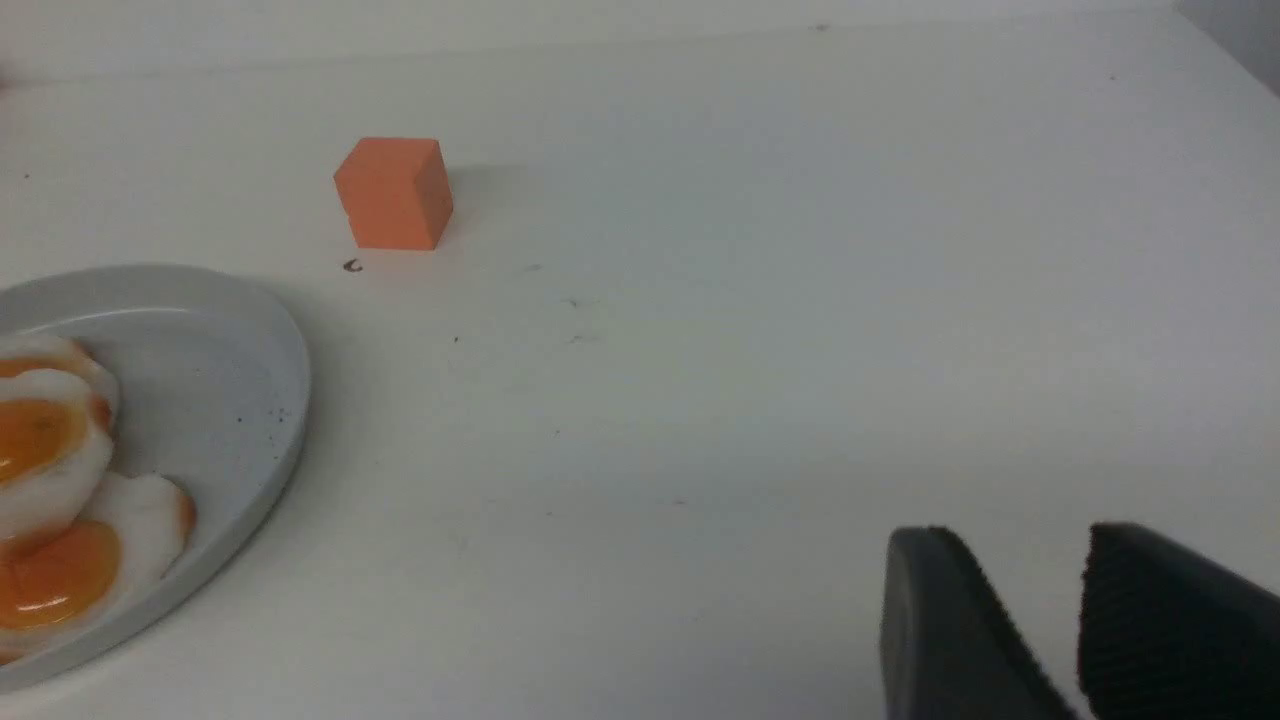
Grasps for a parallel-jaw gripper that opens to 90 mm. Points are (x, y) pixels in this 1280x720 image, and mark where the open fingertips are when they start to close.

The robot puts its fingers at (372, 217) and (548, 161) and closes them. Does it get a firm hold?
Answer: No

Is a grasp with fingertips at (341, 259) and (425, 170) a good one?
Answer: Yes

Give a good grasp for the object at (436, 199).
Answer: [[308, 242], [494, 185]]

